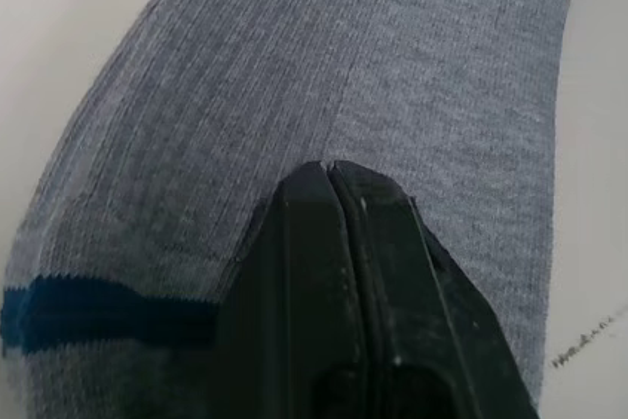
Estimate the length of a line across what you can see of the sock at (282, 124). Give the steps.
Physical size: about 8.3 cm
Endpoints: (84, 99), (552, 160)
Size in the image = sqrt((552 - 84)^2 + (160 - 99)^2) = 472 px
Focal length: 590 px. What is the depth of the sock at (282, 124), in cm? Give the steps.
Depth = focal length * physical size / size in the image = 590 * 8.3 / 472 = 10.4 cm
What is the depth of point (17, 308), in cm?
7.9
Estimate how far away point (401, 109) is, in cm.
10.4
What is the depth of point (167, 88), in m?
0.09
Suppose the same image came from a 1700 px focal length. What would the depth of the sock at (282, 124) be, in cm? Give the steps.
Depth = focal length * physical size / size in the image = 1700 * 8.3 / 472 = 29.9 cm
